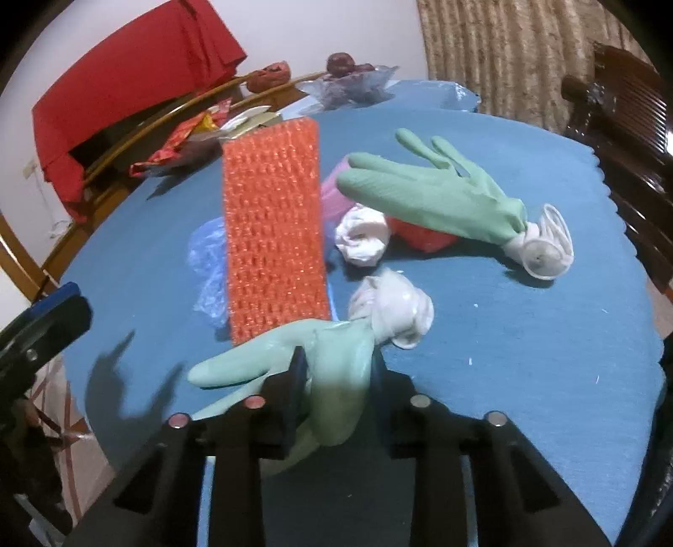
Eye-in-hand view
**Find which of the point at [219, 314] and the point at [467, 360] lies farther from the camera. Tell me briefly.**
The point at [219, 314] is further away.

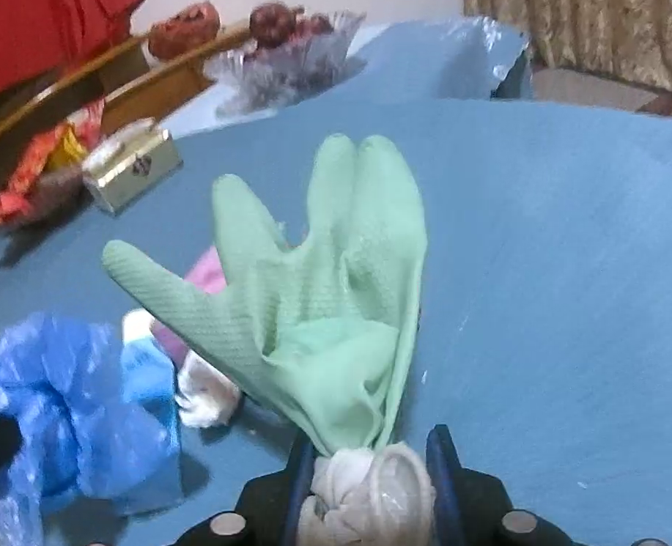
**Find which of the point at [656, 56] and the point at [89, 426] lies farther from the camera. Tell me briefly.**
The point at [656, 56] is further away.

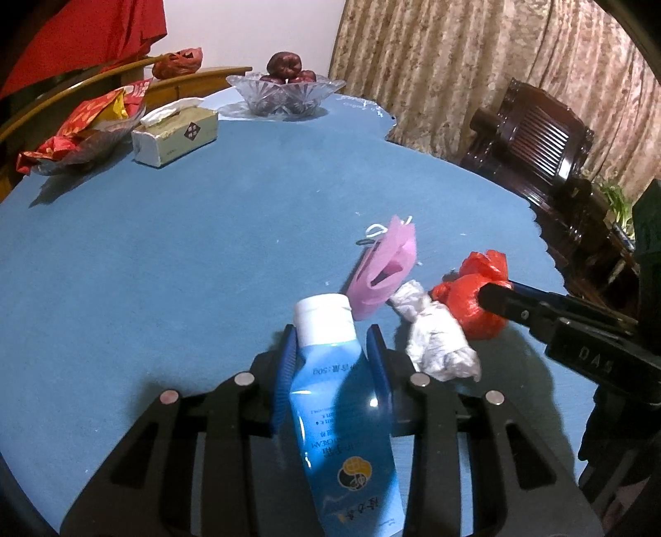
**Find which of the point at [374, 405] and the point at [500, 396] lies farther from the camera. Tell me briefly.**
The point at [374, 405] is further away.

